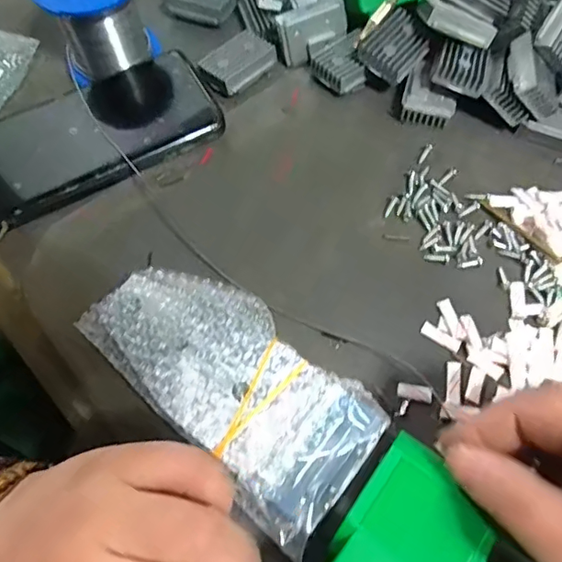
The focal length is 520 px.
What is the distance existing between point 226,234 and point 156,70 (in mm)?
153

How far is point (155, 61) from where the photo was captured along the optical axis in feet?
1.209

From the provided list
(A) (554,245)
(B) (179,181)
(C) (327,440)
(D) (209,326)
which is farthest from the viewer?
(B) (179,181)

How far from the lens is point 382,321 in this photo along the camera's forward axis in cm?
28.1

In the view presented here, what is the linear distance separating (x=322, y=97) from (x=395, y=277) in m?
0.139

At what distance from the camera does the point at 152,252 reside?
0.989 feet

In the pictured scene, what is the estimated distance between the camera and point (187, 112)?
392 mm

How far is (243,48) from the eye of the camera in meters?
0.347

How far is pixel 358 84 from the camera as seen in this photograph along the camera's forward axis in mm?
346

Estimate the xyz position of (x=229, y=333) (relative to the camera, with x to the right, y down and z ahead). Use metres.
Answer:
(-0.026, 0.026, 0.256)

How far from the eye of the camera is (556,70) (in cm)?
31.3

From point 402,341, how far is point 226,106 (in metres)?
0.190

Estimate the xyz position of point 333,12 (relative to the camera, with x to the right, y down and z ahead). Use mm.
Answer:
(35, -177, 342)

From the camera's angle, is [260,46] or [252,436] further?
[260,46]

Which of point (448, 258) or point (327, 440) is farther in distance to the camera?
point (448, 258)

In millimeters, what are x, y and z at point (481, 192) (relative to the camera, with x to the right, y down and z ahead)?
(122, -54, 313)

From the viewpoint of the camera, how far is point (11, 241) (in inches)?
11.83

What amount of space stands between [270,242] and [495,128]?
0.554 ft

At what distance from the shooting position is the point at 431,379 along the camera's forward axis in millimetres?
265

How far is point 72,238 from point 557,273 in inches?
10.90

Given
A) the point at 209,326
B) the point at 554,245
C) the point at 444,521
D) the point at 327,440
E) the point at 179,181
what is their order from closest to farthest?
the point at 444,521 → the point at 327,440 → the point at 209,326 → the point at 554,245 → the point at 179,181

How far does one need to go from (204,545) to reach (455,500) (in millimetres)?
98

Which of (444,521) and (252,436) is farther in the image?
(252,436)
